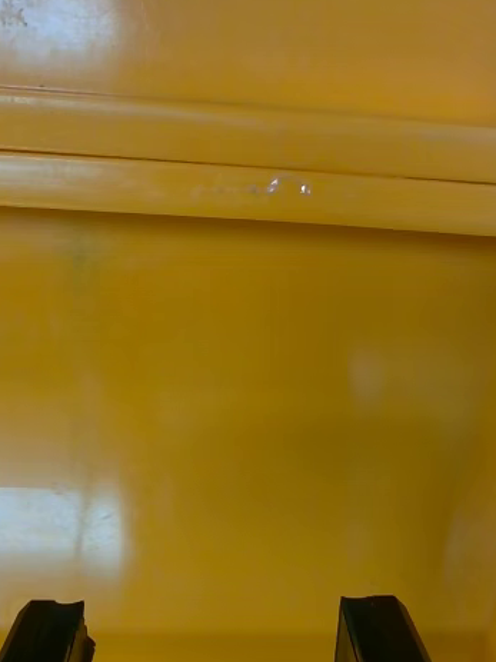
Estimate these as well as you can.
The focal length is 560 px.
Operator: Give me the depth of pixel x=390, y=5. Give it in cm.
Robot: About 21.3 cm.
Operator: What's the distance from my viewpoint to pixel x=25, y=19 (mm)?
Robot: I'd say 202 mm.
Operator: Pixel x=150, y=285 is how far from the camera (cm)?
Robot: Close to 23.6 cm.
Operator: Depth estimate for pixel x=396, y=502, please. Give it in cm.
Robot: The camera is 28.2 cm from pixel x=396, y=502.
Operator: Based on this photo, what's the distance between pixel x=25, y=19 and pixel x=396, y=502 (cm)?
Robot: I'd say 26.5 cm.
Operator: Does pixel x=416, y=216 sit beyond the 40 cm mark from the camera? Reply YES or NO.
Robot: NO
